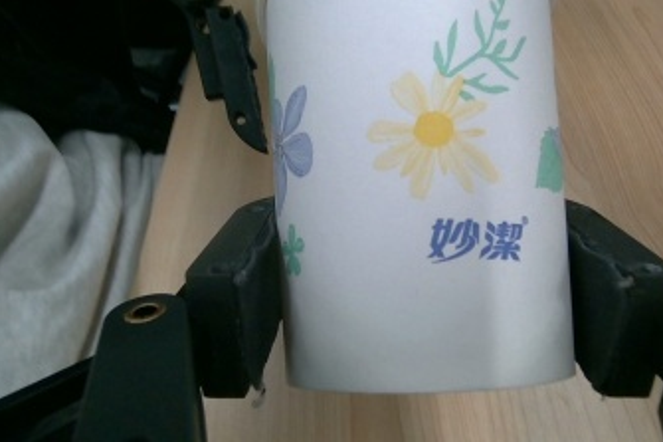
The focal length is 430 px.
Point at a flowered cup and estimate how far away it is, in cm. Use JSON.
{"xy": [418, 161], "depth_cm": 7.3}
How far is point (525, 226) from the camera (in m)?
0.075
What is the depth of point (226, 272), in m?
0.067
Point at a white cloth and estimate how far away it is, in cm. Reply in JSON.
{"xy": [54, 201], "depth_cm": 24.6}
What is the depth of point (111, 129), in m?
0.324
